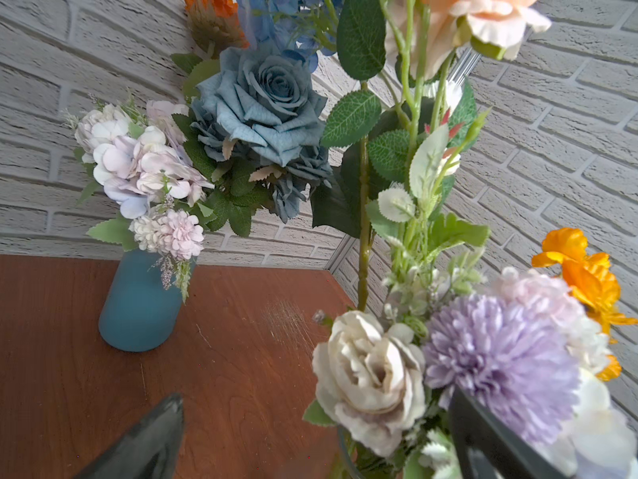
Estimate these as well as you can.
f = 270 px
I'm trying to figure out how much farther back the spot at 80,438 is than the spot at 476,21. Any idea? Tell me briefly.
Around 6.9 inches, I think.

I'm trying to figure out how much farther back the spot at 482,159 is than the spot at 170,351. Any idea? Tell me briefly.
Around 10.1 inches, I think.

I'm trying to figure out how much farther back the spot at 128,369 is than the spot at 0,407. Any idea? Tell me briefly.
Around 3.6 inches, I think.

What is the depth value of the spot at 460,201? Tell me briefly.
Roughly 27.8 inches from the viewpoint.

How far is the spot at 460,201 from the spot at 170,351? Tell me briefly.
Roughly 28.2 inches in a straight line.

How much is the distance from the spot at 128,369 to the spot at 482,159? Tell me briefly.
Around 32.4 inches.

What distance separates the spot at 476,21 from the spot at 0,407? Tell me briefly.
Best guess: 19.9 inches.

